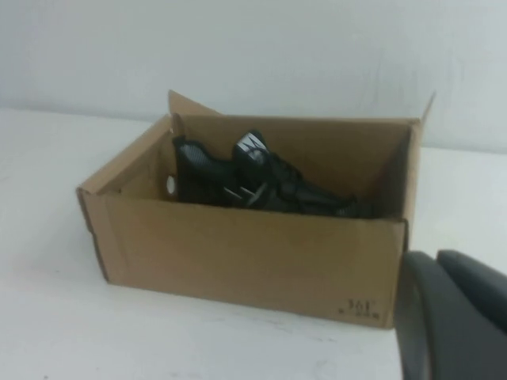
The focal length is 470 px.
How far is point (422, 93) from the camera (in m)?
0.736
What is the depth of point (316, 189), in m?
0.573
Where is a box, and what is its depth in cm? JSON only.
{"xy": [253, 253], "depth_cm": 44.9}
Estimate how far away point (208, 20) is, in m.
0.815
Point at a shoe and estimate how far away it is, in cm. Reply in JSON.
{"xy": [238, 178], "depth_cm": 57.5}
